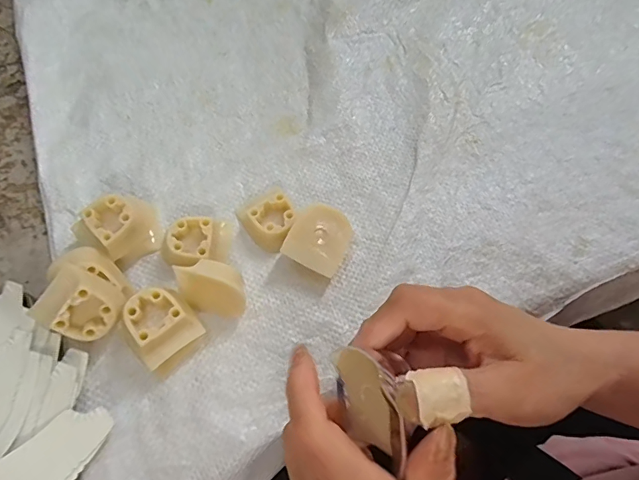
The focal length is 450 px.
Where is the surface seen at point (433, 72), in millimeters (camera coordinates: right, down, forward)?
(96, -142, 379)

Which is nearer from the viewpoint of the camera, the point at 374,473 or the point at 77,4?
the point at 374,473

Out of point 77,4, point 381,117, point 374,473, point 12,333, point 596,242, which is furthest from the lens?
point 77,4

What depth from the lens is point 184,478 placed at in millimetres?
256

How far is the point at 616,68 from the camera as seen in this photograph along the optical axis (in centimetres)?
38.8

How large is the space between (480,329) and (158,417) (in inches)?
7.60

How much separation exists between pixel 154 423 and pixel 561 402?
21.9 cm

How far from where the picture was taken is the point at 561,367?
0.657ft

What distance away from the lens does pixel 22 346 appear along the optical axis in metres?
0.266

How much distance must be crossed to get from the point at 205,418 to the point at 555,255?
26.0cm

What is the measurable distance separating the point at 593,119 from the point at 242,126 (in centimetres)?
28.7

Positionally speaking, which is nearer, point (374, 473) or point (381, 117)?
point (374, 473)

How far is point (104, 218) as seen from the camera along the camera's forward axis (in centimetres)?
29.7

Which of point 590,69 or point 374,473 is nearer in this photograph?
point 374,473

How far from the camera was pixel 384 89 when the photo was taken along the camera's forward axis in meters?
0.376

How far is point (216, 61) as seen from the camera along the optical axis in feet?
1.261

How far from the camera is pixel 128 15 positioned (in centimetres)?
40.3

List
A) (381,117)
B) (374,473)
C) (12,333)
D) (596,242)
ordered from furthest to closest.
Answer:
(381,117) → (596,242) → (12,333) → (374,473)

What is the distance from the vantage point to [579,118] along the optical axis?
14.44 inches

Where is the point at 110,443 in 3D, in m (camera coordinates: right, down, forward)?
(-0.121, 0.118, 0.259)

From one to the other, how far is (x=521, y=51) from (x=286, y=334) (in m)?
0.322

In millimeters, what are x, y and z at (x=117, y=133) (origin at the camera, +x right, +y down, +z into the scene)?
(-159, -84, 351)

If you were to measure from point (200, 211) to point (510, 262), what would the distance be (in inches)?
8.82
